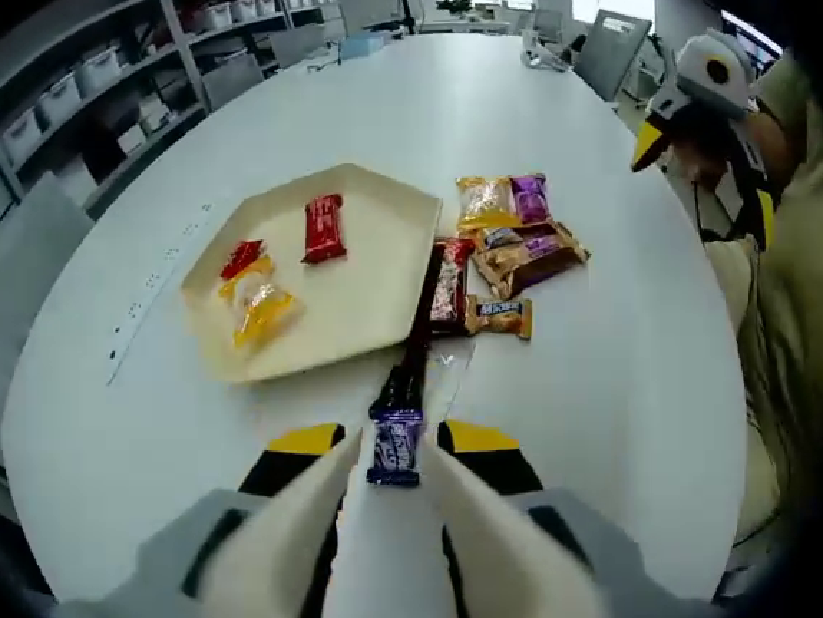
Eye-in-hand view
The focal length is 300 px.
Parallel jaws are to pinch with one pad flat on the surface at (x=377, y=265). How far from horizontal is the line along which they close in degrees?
approximately 89°
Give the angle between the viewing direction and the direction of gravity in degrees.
approximately 33°
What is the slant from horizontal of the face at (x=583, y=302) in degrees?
approximately 0°
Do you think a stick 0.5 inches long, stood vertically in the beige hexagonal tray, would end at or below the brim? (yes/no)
yes
